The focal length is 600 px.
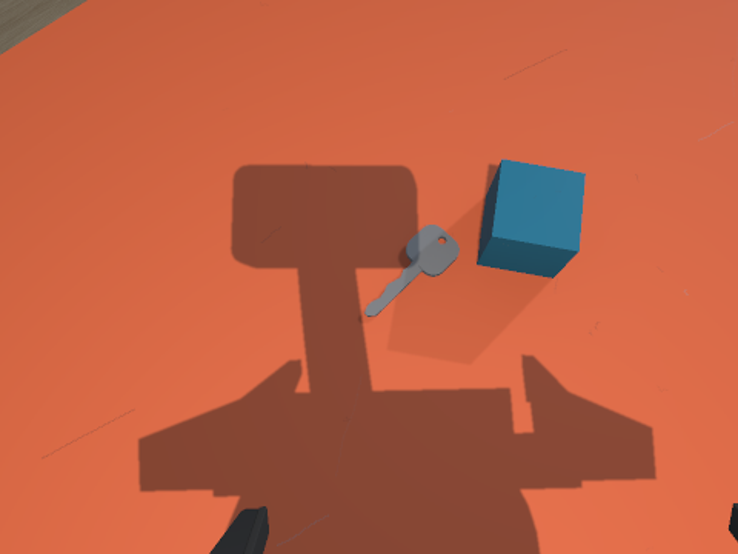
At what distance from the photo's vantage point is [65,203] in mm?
293

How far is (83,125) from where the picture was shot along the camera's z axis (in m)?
0.306

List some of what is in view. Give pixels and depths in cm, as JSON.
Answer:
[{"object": "cube", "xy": [532, 219], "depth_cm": 25.2}, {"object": "key", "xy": [422, 260], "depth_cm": 28.1}]

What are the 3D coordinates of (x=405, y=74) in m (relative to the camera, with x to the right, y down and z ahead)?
(0.019, -0.106, 0.316)

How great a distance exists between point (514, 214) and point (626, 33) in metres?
0.152

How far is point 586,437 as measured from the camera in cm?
26.0

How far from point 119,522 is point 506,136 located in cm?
24.9

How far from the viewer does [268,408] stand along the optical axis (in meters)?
0.264

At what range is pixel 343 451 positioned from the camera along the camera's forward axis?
258 mm

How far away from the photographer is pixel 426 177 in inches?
11.73

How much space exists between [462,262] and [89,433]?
18.0 cm

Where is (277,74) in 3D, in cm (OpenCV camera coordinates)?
(-4.7, -10.5, 31.6)

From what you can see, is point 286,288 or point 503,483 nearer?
point 503,483

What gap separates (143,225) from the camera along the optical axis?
0.950 ft

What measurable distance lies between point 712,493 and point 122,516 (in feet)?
0.814

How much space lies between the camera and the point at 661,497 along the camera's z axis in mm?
253
